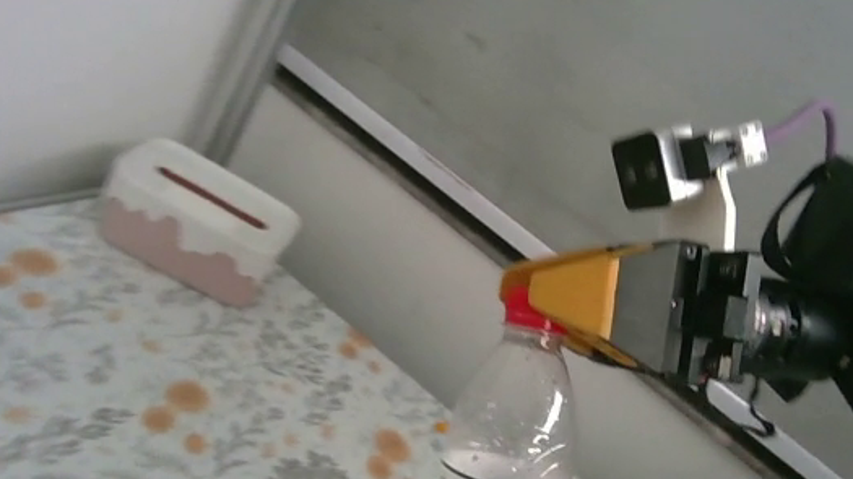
Compared with 32 centimetres, is the white-pink tissue box at (199, 218) narrower?
A: Yes B: No
A

Give the horizontal direction the white-pink tissue box at (199, 218) has to move in to be centred in the image.
A: right B: left
A

